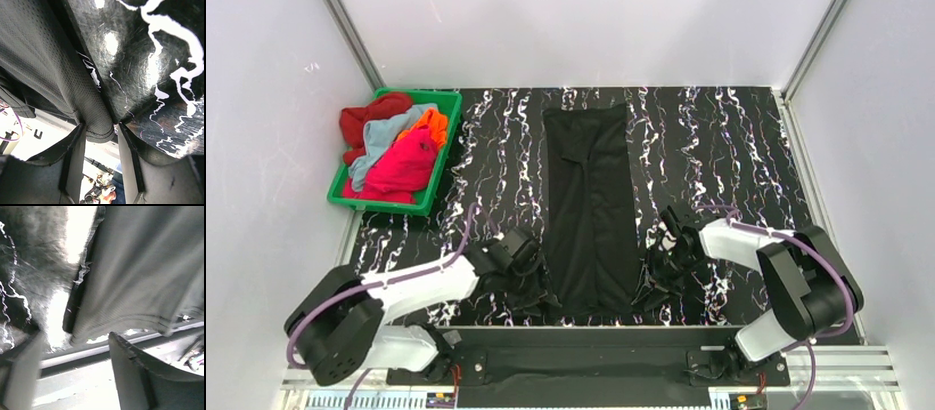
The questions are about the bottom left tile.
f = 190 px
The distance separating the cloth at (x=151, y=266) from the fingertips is 0.083 m.
